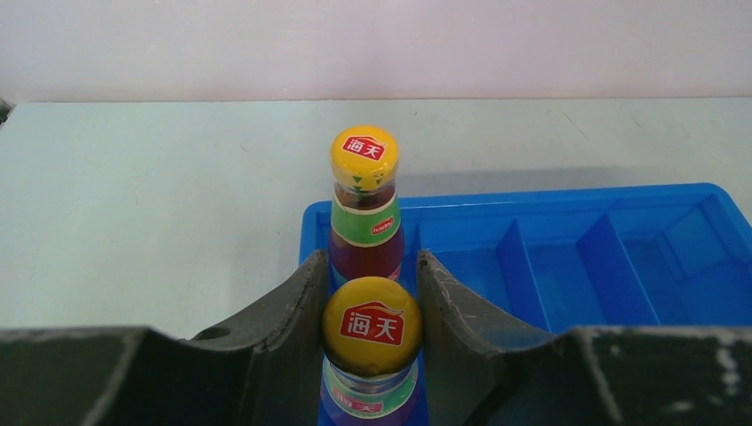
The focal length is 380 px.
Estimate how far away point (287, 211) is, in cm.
38.9
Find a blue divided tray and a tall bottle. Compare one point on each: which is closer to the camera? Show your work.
Blue divided tray: pixel (614, 256), depth: about 31.8 cm
Tall bottle: pixel (366, 237), depth: about 21.5 cm
Depths: 21.5 < 31.8
Closer to the camera: tall bottle
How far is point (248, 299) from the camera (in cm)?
33.9
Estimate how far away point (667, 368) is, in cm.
3.2
